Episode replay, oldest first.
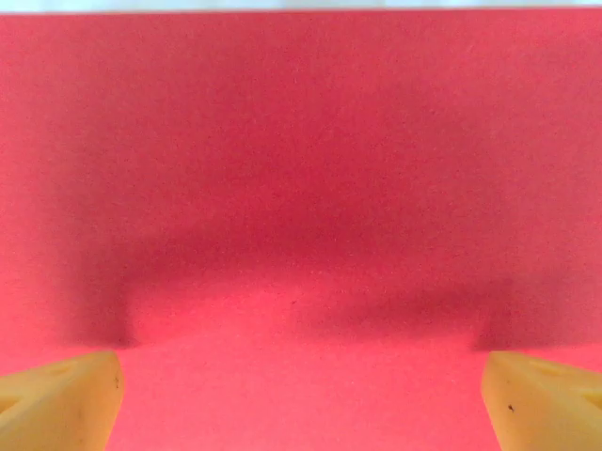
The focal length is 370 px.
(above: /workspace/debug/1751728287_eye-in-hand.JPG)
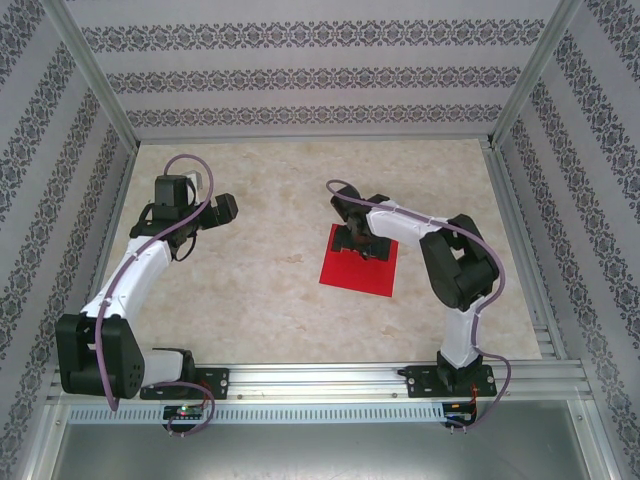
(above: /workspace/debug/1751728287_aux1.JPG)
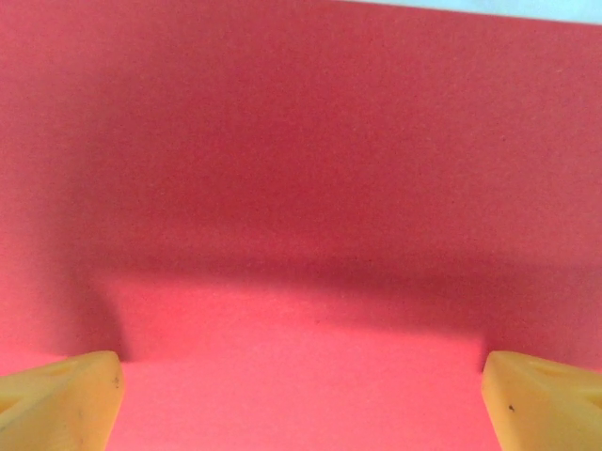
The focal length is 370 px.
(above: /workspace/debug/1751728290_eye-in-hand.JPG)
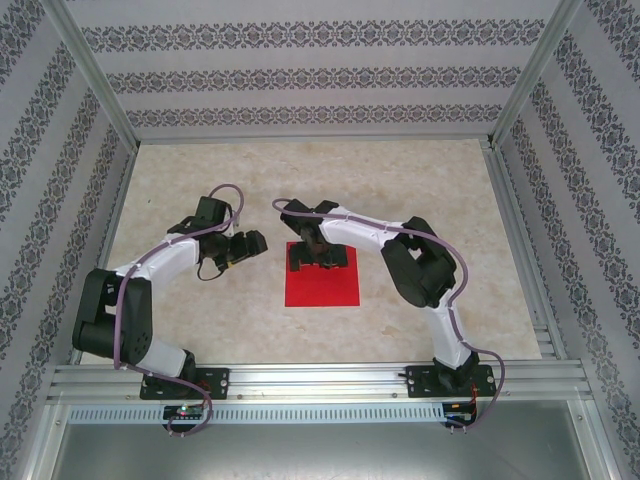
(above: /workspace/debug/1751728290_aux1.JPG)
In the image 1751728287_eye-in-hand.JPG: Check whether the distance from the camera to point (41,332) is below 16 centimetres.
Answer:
yes
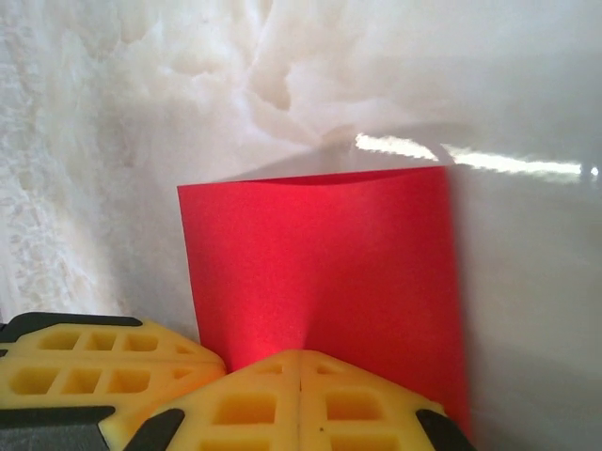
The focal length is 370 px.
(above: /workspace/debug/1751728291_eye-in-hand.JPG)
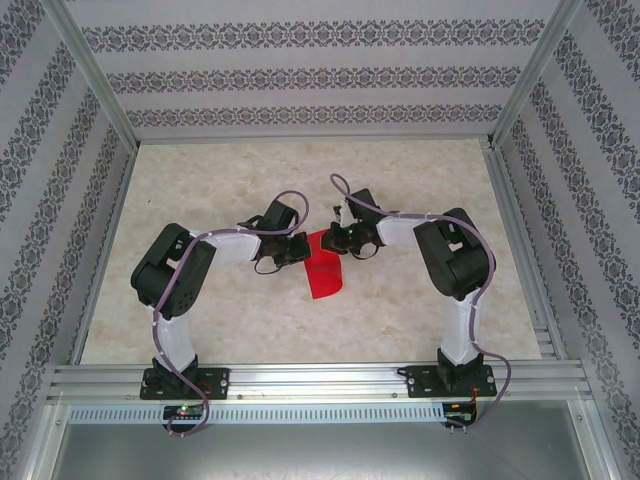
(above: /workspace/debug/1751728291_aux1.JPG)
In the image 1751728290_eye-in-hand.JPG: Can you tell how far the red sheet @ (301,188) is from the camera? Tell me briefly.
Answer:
The depth is 8.1 centimetres.
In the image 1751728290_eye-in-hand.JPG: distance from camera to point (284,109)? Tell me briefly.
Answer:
The depth is 7.5 centimetres.
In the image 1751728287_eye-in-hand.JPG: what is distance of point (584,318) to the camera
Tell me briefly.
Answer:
Maybe 10.0 centimetres.
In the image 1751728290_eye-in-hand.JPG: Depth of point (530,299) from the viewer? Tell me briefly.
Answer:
9.0 centimetres or so.
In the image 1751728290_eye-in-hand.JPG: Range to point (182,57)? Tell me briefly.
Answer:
Roughly 7.2 centimetres from the viewpoint.
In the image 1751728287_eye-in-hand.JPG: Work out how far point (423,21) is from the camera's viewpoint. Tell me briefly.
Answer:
About 8.0 centimetres from the camera.
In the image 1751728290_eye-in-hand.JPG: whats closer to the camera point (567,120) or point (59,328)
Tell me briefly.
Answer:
Looks like point (567,120).
